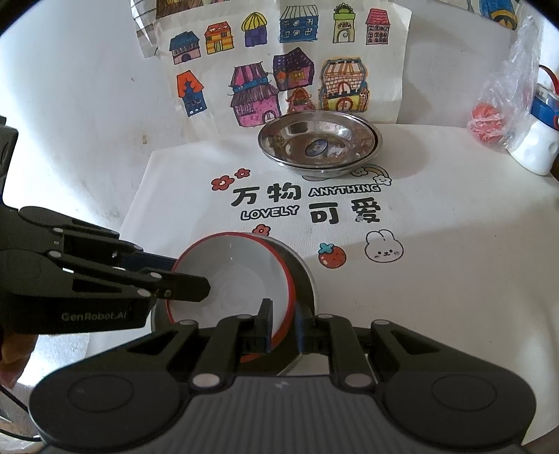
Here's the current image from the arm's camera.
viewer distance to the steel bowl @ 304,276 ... 17 centimeters
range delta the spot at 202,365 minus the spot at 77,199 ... -44 centimeters
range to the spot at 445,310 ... 20 centimeters
